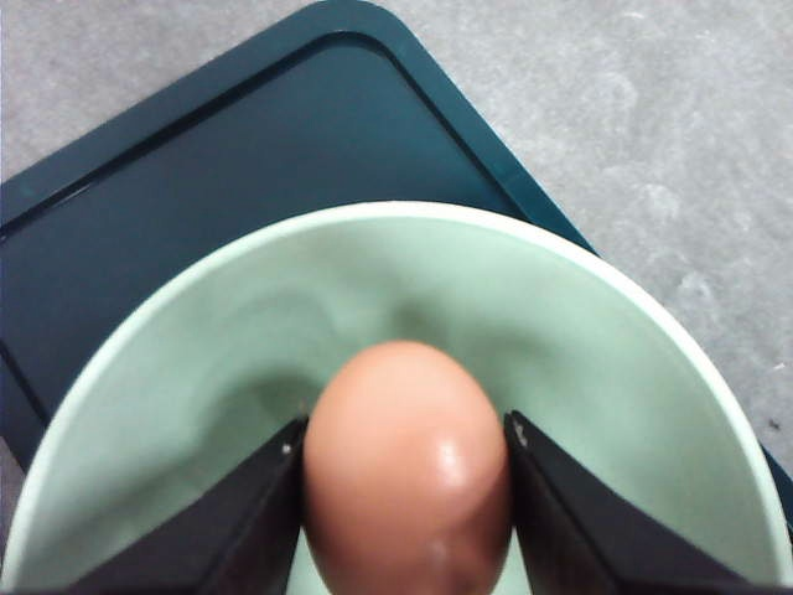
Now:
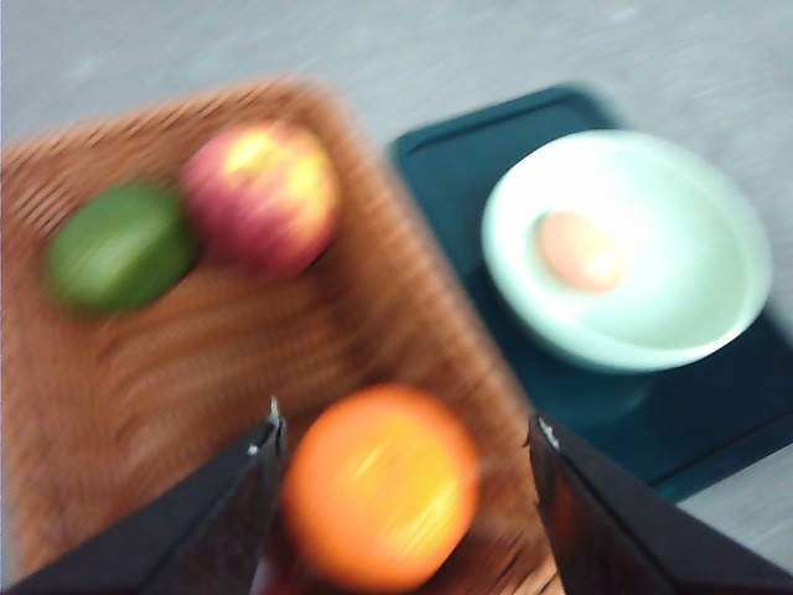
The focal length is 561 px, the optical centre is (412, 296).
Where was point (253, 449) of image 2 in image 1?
on the gripper
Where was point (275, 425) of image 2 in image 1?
on the gripper
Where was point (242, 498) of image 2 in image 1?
on the gripper
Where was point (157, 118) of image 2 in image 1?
out of view
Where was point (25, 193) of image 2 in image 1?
out of view
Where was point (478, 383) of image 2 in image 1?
out of view
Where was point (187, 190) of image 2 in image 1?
out of view
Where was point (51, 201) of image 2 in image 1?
out of view
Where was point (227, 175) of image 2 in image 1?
out of view
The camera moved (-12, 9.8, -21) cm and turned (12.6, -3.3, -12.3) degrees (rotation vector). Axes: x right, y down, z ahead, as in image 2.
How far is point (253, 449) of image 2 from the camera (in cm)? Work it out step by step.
Match in image 1: it moves with the camera, so can't triangulate
Depth ≈ 10.9 cm
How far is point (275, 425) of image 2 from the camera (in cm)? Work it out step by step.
Match in image 1: it moves with the camera, so can't triangulate
Depth ≈ 12.3 cm
